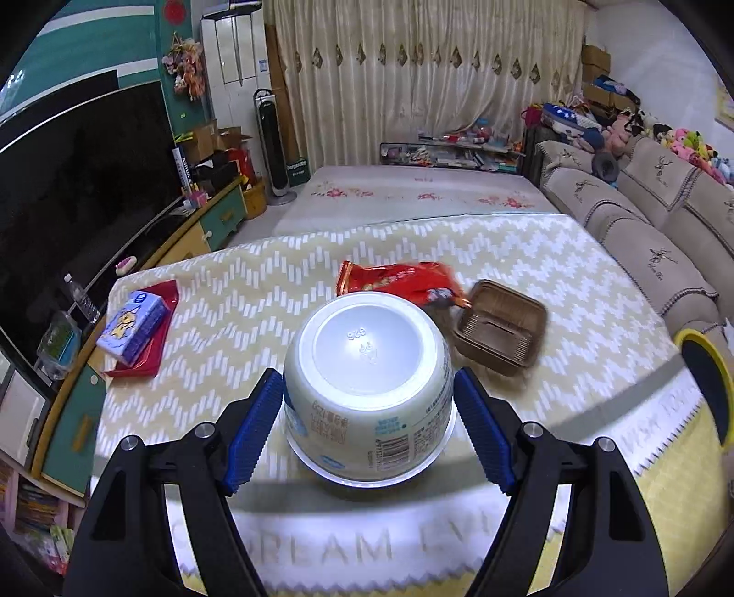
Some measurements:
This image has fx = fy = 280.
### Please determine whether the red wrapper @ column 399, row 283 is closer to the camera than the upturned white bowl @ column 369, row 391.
Nope.

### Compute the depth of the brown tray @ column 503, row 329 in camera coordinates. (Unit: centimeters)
21.1

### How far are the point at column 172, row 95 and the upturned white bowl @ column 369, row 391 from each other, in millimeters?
2361

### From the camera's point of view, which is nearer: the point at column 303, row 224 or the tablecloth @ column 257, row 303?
tablecloth @ column 257, row 303

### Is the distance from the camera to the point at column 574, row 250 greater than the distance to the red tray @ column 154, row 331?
Yep.

